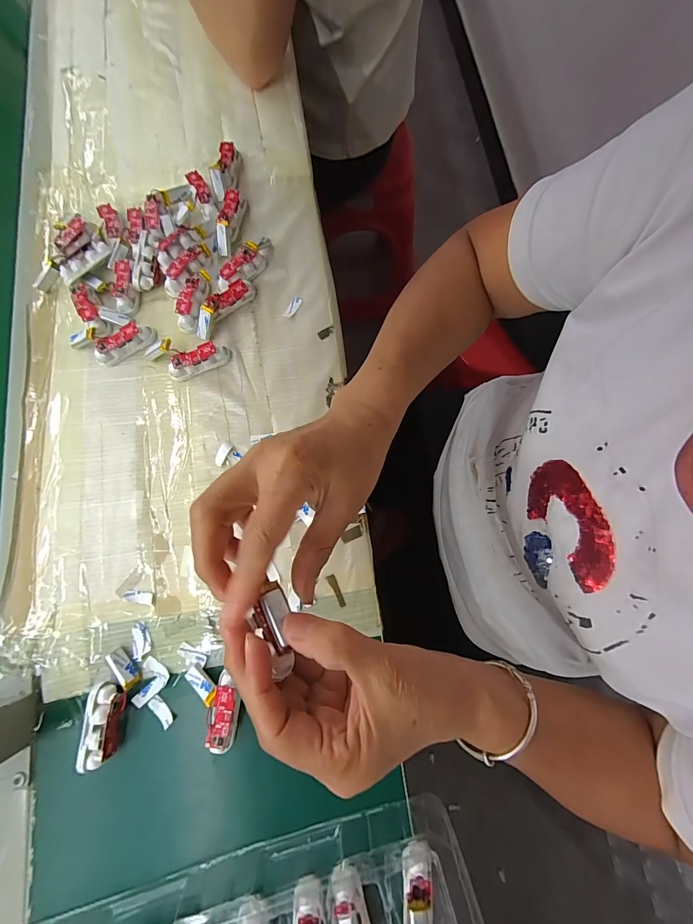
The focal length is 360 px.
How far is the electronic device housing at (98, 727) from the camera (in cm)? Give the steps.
Edge pixels: (110, 681), (94, 771)
Physical size ~ 7.4 cm
Size in the image = sqrt((110 - 94)**2 + (771 - 681)**2) = 91 px
Distance from the camera = focal length * physical size / size in the image = 360 * 7.4 / 91 = 29.3 cm
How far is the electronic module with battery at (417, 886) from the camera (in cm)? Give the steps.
Edge pixels: (415, 839), (418, 923)
Physical size ~ 6.1 cm
Size in the image = sqrt((418 - 415)**2 + (923 - 839)**2) = 84 px
Distance from the camera = focal length * physical size / size in the image = 360 * 6.1 / 84 = 26.1 cm
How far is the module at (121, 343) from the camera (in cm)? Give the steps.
Edge pixels: (95, 358), (153, 329)
Physical size ~ 6.6 cm
Size in the image = sqrt((153 - 95)**2 + (358 - 329)**2) = 65 px
Distance from the camera = focal length * physical size / size in the image = 360 * 6.6 / 65 = 36.6 cm
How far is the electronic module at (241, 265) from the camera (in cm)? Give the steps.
Edge pixels: (219, 290), (270, 242)
Physical size ~ 7.6 cm
Size in the image = sqrt((270 - 219)**2 + (290 - 242)**2) = 70 px
Distance from the camera = focal length * physical size / size in the image = 360 * 7.6 / 70 = 39.1 cm
